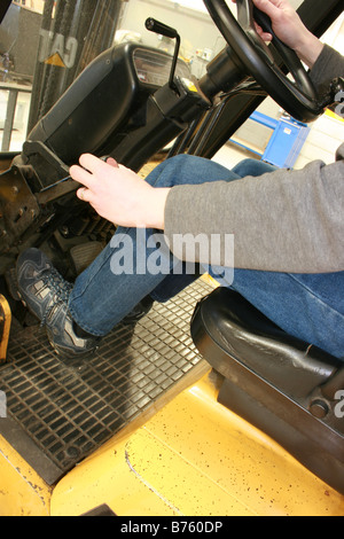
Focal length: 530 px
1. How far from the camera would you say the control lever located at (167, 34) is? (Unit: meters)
1.011 meters
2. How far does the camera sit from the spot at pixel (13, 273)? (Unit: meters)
1.272 meters
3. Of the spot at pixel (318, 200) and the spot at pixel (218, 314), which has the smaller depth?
the spot at pixel (318, 200)
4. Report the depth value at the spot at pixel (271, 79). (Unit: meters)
0.962 meters
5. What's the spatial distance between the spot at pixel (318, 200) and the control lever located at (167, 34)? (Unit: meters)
0.491 meters
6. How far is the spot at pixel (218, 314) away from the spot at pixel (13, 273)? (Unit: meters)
0.614 meters
